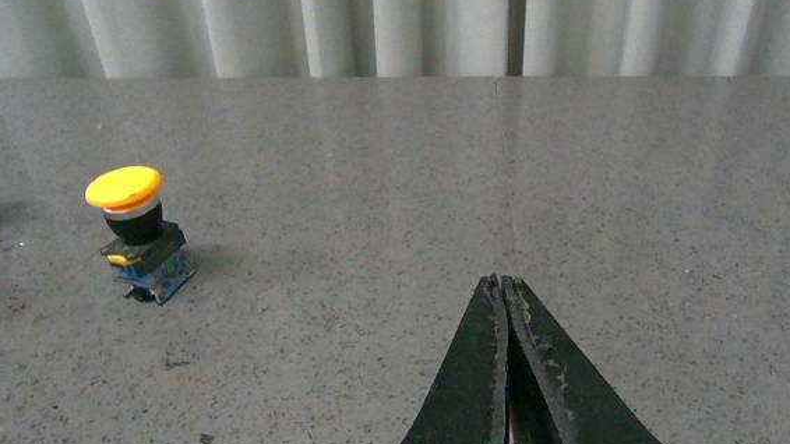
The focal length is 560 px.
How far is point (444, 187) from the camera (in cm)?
45.3
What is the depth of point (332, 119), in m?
0.573
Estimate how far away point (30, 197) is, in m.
0.444
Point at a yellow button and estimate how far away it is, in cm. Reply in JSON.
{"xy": [126, 189], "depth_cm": 30.6}
